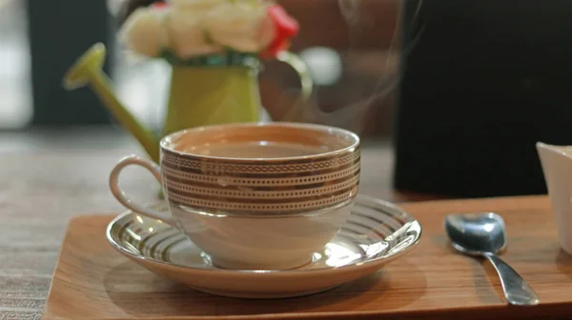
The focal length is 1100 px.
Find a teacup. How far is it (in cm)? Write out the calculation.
Position in the image: (255, 190)
Opposite edges: (112, 190), (356, 190)
Size in the image = 356 − 112 = 244 px
Actual size ≈ 11.1 cm
Distance = focal length × actual size / size in the image = 1100 × 11.1 / 244 = 50.0 cm
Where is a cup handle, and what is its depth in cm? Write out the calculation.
Position in the image: (129, 200)
Opposite edges: (122, 158), (171, 224)
Size in the image = √((171 − 122)² + (224 − 158)²) = 82 px
Actual size ≈ 4.0 cm
Distance = focal length × actual size / size in the image = 1100 × 4.0 / 82 = 53.7 cm
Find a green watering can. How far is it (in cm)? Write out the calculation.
Position in the image: (186, 94)
Opposite edges: (64, 87), (310, 94)
Size in the image = √((310 − 64)² + (94 − 87)²) = 246 px
Actual size ≈ 16.0 cm
Distance = focal length × actual size / size in the image = 1100 × 16.0 / 246 = 71.5 cm
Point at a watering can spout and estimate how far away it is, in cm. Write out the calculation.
Position in the image: (108, 95)
Opposite edges: (78, 59), (158, 161)
Size in the image = √((158 − 78)² + (161 − 59)²) = 130 px
Actual size ≈ 8.4 cm
Distance = focal length × actual size / size in the image = 1100 × 8.4 / 130 = 71.1 cm
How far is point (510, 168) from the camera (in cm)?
69.8
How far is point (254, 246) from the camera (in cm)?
49.9
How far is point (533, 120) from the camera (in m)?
0.68
